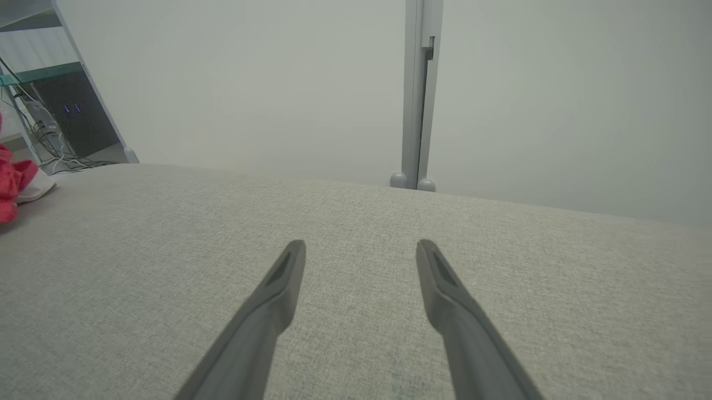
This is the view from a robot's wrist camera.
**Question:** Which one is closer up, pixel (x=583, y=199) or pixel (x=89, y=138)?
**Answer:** pixel (x=583, y=199)

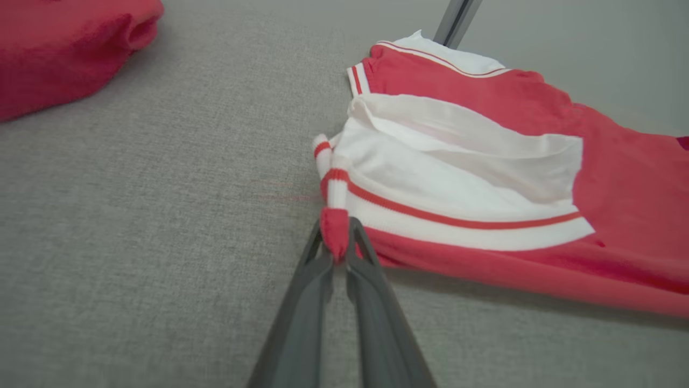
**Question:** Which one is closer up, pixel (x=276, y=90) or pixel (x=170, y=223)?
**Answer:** pixel (x=170, y=223)

